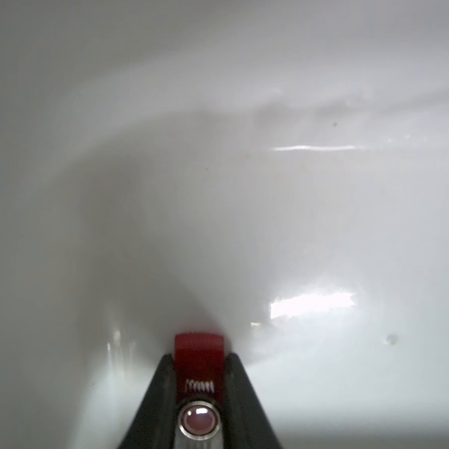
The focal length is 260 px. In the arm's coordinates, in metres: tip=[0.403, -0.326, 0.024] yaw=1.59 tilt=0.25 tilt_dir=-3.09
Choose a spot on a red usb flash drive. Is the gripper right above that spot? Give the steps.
Red usb flash drive: at (199, 347)
Spot straight below the gripper: (207, 365)
Offset right in the image ≈ -0.004 m
Offset up in the image ≈ 0.007 m
Image right, in the arm's axes = (cos(yaw), sin(yaw)) = (cos(1.59), sin(1.59)) = (-0.019, 1.000)
Image up, in the arm's axes = (-sin(yaw), cos(yaw)) = (-1.000, -0.019)
Move = offset right × image right + offset up × image up = -0.004 × (-0.019, 1.000) + 0.007 × (-1.000, -0.019) = (-0.007, -0.004) m
New position = tip + move = (0.403, -0.326) + (-0.007, -0.004) = (0.396, -0.330) m
Distance to move = √((-0.007)² + (-0.004)²) = 0.008 m
Lined up (within 0.02 m)? 0.008 < 0.02, so yes
